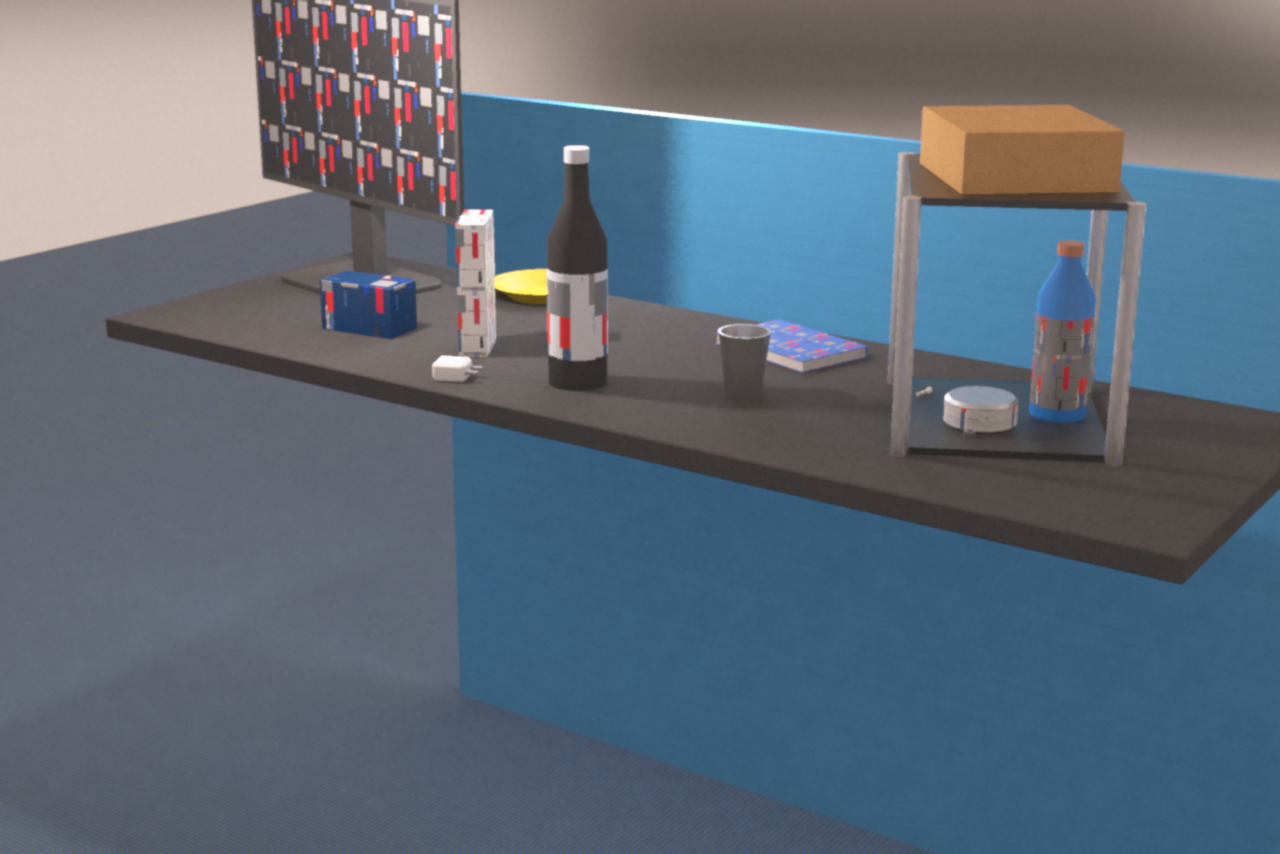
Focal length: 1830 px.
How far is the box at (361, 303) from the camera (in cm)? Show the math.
True span ≈ 13.6 cm
Edges: (320, 298), (416, 311)
Span in the image = √((416 − 320)² + (311 − 298)²) = 97 px
Depth = focal length × true span / span in the image = 1830 × 13.6 / 97 = 256.6 cm
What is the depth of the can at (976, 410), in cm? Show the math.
True span ≈ 8.3 cm
Edges: (944, 410), (1017, 410)
Span in the image = 1017 − 944 = 73 px
Depth = focal length × true span / span in the image = 1830 × 8.3 / 73 = 208.1 cm
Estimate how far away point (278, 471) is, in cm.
473.5
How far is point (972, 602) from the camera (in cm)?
283.9
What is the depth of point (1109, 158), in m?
2.01
